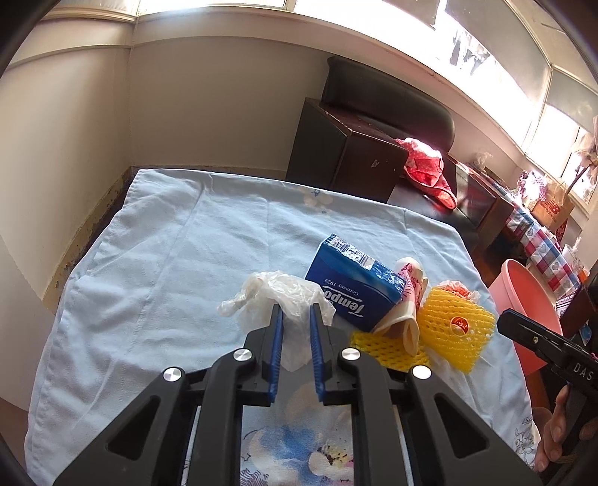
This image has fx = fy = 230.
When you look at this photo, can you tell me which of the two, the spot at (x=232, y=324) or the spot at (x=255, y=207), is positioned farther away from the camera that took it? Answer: spot at (x=255, y=207)
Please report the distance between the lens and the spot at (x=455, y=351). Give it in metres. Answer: 0.155
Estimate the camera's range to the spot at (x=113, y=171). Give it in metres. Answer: 0.843
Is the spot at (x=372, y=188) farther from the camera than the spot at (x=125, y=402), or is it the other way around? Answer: spot at (x=372, y=188)
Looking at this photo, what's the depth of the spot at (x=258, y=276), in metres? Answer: 0.143
